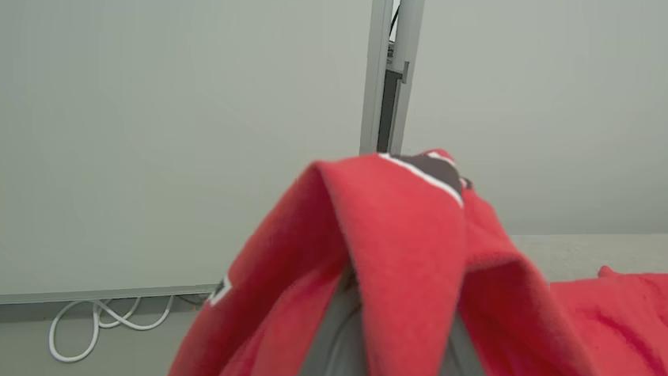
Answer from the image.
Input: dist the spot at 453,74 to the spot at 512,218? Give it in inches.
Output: 13.1 in
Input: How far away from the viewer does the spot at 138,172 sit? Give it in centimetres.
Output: 64.1 cm
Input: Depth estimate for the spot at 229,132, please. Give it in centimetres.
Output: 62.8 cm
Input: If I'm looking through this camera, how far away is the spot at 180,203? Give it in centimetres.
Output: 67.0 cm
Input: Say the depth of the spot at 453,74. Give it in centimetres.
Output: 61.7 cm
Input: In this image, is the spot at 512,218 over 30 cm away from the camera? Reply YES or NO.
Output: YES
